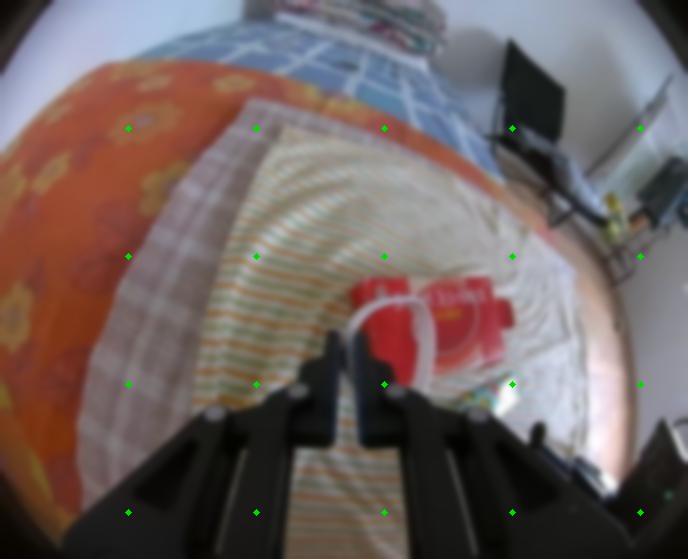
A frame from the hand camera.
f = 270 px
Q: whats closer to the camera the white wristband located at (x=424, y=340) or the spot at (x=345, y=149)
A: the white wristband located at (x=424, y=340)
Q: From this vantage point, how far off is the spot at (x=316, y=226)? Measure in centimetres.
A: 20.6 cm
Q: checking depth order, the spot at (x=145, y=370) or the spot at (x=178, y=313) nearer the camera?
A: the spot at (x=145, y=370)
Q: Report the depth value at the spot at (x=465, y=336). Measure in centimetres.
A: 18.7 cm
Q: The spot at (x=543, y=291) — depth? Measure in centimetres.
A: 31.7 cm
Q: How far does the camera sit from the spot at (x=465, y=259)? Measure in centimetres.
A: 26.1 cm
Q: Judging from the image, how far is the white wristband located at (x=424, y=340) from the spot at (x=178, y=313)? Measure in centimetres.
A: 15.7 cm
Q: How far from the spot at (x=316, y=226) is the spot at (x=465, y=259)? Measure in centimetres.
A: 16.1 cm
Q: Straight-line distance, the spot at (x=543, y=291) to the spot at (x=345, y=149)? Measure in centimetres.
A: 34.2 cm
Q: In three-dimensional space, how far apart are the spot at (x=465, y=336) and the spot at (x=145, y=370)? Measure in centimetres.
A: 22.5 cm
